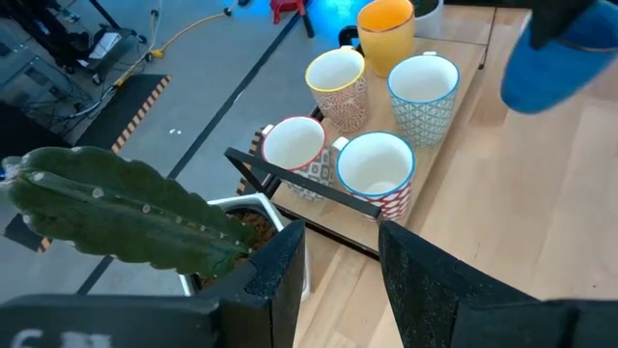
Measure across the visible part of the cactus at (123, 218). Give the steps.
Physical size ≈ 6.8 cm
Endpoints: (112, 254), (140, 163)
Apparent size = √((140 − 112)² + (254 − 163)²) = 95 px
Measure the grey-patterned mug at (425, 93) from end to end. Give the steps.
Physical size ≈ 12.2 cm
Endpoints: (419, 56), (434, 144)
Apparent size = √((434 − 419)² + (144 − 56)²) = 89 px
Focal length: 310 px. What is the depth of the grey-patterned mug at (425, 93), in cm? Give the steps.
Distance from the camera = focal length × physical size / apparent size = 310 × 12.2 / 89 = 42.5 cm
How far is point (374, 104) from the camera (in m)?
0.540
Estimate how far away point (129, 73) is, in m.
2.769
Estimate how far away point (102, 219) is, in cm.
20.1
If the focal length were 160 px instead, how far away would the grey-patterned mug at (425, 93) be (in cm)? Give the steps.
Distance from the camera = focal length × physical size / apparent size = 160 × 12.2 / 89 = 21.9 cm
